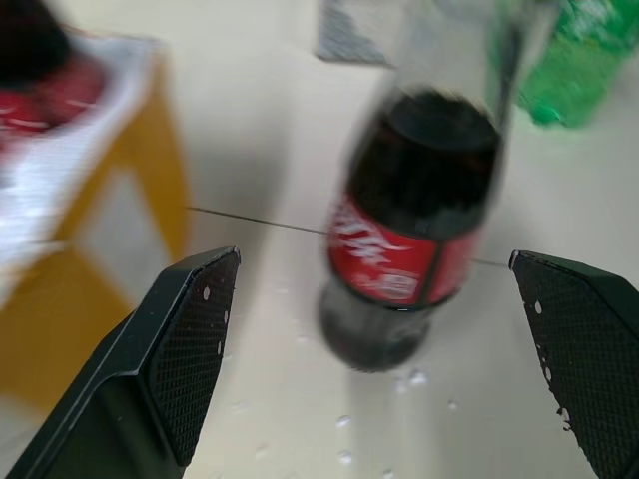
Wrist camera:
Distance of the spot at [228, 299] from camera < 20 cm? Return a boolean.
true
Is the spot at [444, 404] farther from the camera than the spot at [611, 330], or is it the other way around? Reply in plain English.
It's the spot at [444, 404].
Length of the straight line joining the spot at [228, 299] and the spot at [611, 330]? Reply in plain English.
Straight line: 7.6 cm.
